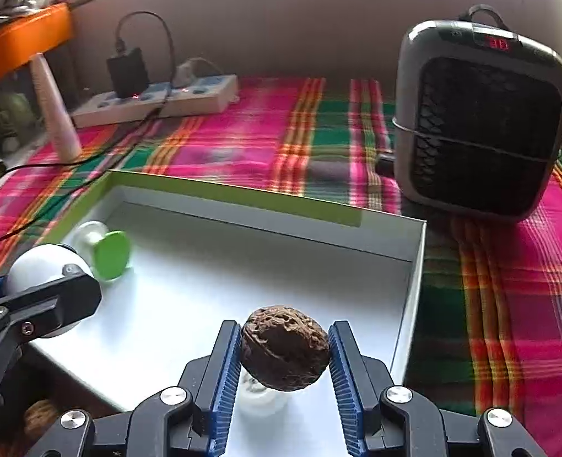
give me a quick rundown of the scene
A gripper with blue fingertips is holding a brown, wrinkled, roundish object above a white box with a green strip along its rim. The box sits on a colorful plaid cloth. Behind it are a power strip with a black plug in it and a grey device with a dark front panel.
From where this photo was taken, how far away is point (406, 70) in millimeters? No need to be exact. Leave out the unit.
183
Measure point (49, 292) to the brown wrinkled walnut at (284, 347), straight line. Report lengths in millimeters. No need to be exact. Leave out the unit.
90
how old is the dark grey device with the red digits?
Can't tell from a photo.
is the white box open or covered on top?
It's open on top, with its white inside visible.
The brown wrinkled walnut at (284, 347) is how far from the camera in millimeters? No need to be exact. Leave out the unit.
103
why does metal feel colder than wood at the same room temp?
Metal conducts heat away from your skin faster than wood does.
